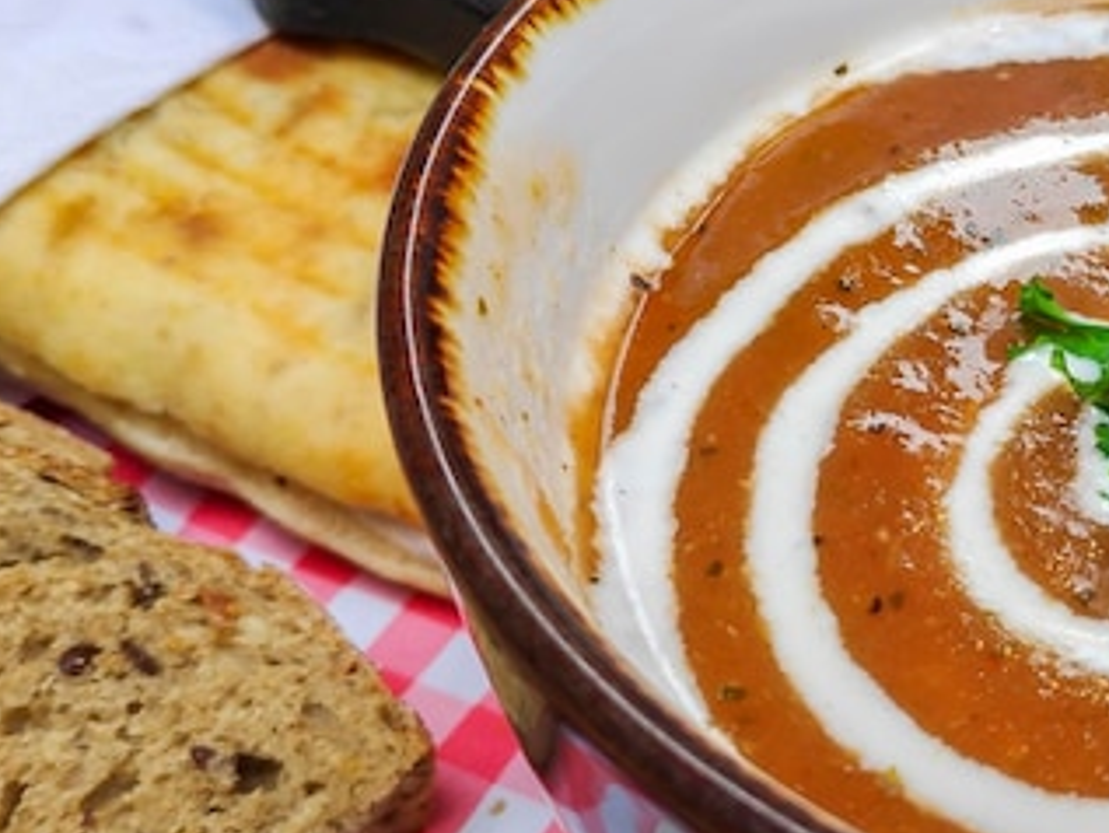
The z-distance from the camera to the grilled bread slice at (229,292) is 52.0 cm.
